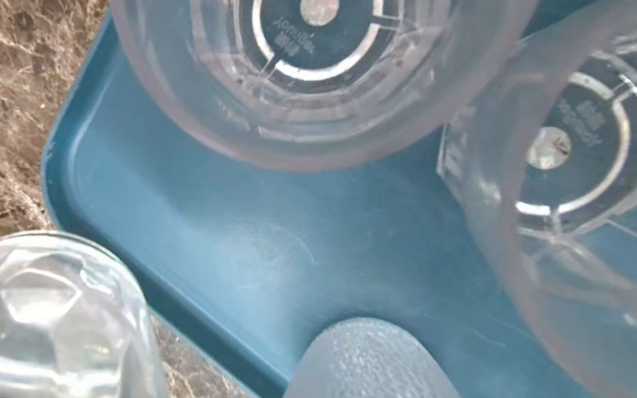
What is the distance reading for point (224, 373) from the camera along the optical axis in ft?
0.659

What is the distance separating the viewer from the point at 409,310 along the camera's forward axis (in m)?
0.202

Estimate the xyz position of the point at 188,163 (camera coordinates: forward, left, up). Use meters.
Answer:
(0.191, 0.055, 0.014)

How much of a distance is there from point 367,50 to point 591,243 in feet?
0.322

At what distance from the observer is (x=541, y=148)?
0.618 ft

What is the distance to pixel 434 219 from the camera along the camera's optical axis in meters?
0.195

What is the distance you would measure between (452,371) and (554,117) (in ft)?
0.312

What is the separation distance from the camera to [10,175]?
197 mm

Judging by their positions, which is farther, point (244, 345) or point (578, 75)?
point (244, 345)

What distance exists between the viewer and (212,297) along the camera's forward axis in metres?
0.203

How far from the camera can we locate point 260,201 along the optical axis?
194mm

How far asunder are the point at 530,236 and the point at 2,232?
0.225 m

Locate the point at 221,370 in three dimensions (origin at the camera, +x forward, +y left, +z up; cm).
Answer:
(20.0, 4.2, -6.8)

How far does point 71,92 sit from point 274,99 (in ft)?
0.278

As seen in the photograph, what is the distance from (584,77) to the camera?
0.184 metres

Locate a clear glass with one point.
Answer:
[22,377]

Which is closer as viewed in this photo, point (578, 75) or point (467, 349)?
point (578, 75)
